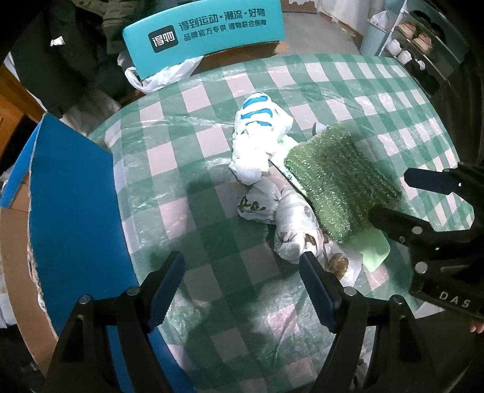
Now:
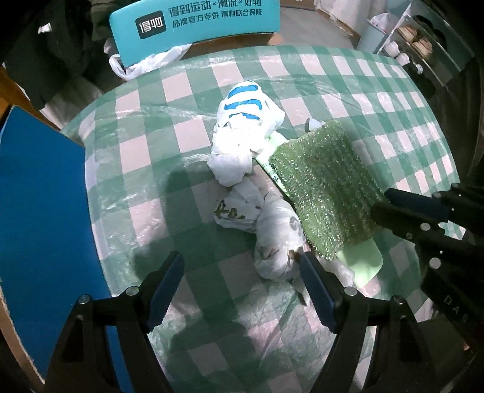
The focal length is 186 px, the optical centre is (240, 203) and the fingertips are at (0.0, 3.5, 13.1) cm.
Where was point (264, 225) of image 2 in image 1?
[283, 214]
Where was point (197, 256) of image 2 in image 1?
[221, 246]
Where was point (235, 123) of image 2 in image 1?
[251, 130]
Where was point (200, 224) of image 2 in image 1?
[223, 219]
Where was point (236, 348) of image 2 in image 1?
[256, 333]
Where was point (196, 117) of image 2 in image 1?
[215, 125]
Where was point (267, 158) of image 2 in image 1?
[282, 160]
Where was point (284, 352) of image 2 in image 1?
[300, 337]
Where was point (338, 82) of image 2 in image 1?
[341, 88]
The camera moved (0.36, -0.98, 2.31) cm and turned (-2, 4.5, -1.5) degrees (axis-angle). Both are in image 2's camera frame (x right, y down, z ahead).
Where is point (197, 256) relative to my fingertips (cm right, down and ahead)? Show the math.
In image 1: (221, 246)
Lens distortion: small
Corrected for the turn = (221, 246) rotated by (2, -4.5, 1.5) degrees = (205, 239)
Shift in y = 239 - 256 = -17 px
Pixels from centre = 239 - 203 = 36 px
Depth = (focal length × move down - pixels from centre × move ahead) / shift = (186 × (-0.98) - 36 × 2.31) / (-17) = (-182.28 - 83.16) / (-17) = -265.44 / (-17) = 15.6 cm
Right of the camera ≈ -3.8 cm
Down from the camera ≈ 4.6 cm
From the fingertips = (right, down, depth) - fingertips = (-3.8, 4.6, 15.6) - (0.0, 3.5, 13.1) = (-3.8, 1.1, 2.5) cm
Between the fingers? no
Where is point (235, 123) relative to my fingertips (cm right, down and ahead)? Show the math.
In image 1: (251, 130)
Lens distortion: small
Corrected for the turn = (251, 130) rotated by (2, -4.5, 1.5) degrees = (238, 123)
Shift in x = 238 - 235 = 3 px, too small to triangulate
Depth by eye ≈ 13.0 cm
Right of the camera ≈ -0.4 cm
Down from the camera ≈ -6.0 cm
From the fingertips = (right, down, depth) - fingertips = (-0.4, -6.0, 13.0) - (0.0, 3.5, 13.1) = (-0.4, -9.5, -0.1) cm
Between the fingers? no
